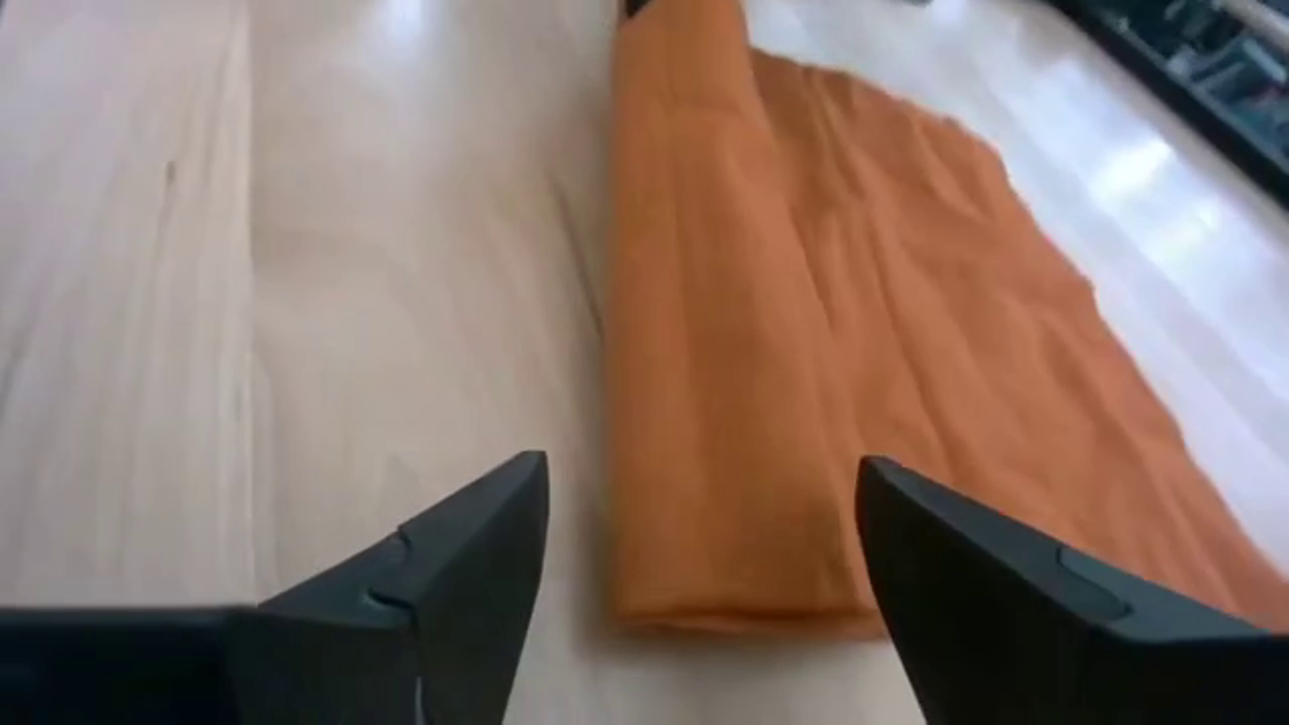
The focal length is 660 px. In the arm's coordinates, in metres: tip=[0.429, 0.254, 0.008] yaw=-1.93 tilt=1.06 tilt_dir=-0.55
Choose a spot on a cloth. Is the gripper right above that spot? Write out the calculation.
Cloth: at (852, 309)
Spot straight below the gripper: (686, 505)
Error right in the image ≈ 0.060 m
Error up in the image ≈ 0.078 m
Image right, in the arm's axes = (cos(yaw), sin(yaw)) = (cos(-1.93), sin(-1.93)) = (-0.352, -0.936)
Image up, in the arm's axes = (-sin(yaw), cos(yaw)) = (0.936, -0.352)
Move = error right · image right + error up · image up = 0.060 · (-0.352, -0.936) + 0.078 · (0.936, -0.352) = (0.052, -0.084) m
Target = tip + move = (0.429, 0.254) + (0.052, -0.084) = (0.481, 0.170) m
Distance to move = √(0.052² + (-0.084)²) = 0.099 m
Lined up (within 0.02 m)? 0.099 ≥ 0.02, so no
